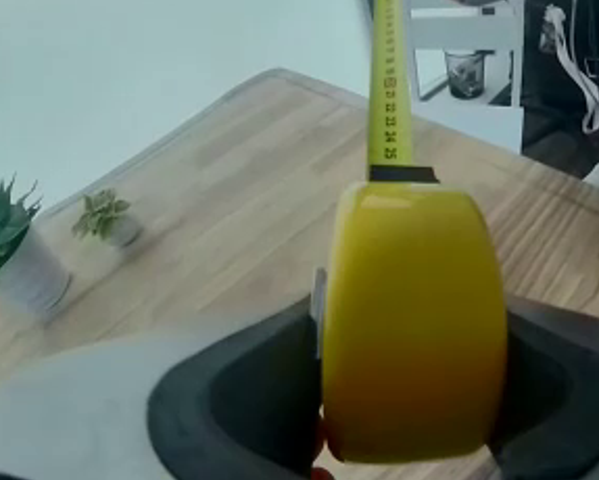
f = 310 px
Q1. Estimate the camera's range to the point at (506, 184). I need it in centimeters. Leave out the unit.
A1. 28.5

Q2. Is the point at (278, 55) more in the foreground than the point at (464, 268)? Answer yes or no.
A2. No

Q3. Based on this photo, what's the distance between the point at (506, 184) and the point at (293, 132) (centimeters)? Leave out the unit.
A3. 32.9

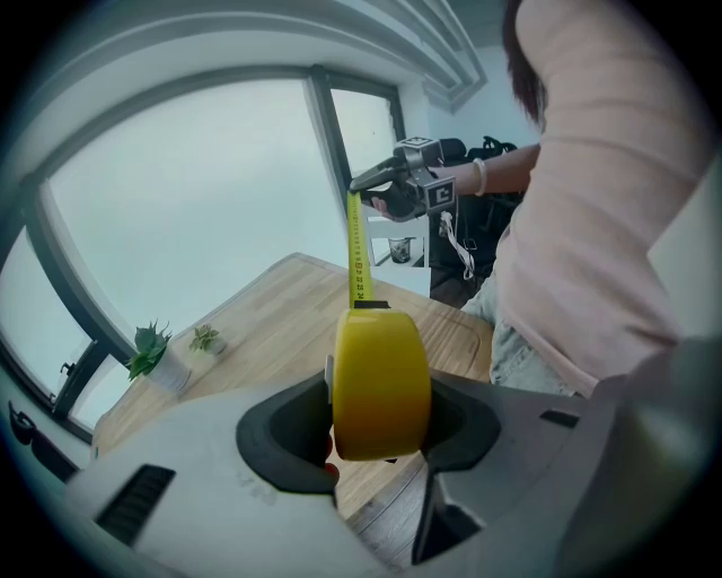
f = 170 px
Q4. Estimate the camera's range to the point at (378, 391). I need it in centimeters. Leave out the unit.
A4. 6.5

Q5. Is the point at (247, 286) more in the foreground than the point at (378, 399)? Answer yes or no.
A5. No

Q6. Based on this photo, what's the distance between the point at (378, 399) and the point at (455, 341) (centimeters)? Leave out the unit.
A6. 26.5

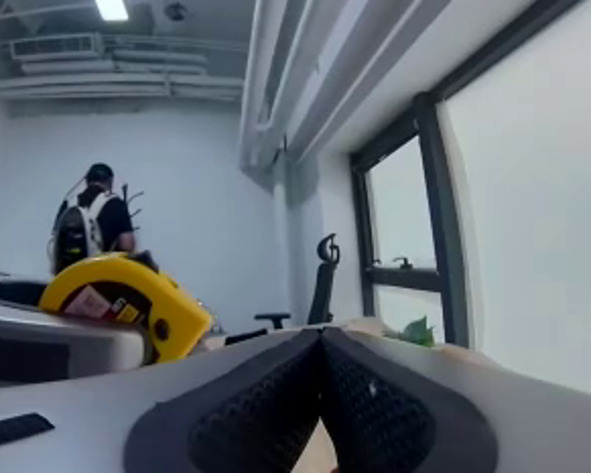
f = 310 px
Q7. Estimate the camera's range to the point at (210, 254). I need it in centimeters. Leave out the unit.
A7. 298.7

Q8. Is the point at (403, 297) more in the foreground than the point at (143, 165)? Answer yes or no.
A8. Yes

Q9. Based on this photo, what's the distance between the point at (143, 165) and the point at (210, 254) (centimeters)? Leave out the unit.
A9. 116.1

